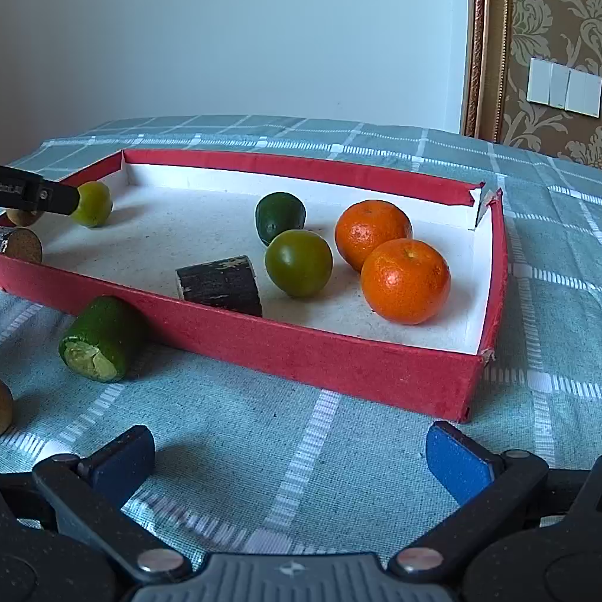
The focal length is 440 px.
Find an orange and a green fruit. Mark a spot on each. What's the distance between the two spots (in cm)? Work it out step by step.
Orange: at (405, 279), depth ≈ 19.9 cm
Green fruit: at (296, 257), depth ≈ 22.0 cm
Difference across the image ≈ 5.1 cm
Depth difference = 22.0 - 19.9 = 2.1 cm
Straight-line distance = √(difference across the image² + depth difference²) = √(5.1² + 2.1²) = 5.5 cm
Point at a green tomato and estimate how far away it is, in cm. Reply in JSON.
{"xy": [93, 209], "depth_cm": 29.6}
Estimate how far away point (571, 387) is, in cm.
17.7
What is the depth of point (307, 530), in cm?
13.2
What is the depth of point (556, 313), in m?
0.223
